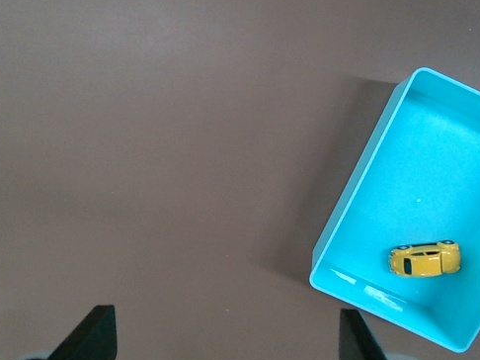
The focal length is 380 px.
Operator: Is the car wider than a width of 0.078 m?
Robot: No.
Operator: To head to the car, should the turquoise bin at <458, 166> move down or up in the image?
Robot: Down.
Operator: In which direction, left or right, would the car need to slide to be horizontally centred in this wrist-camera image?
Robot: Left.
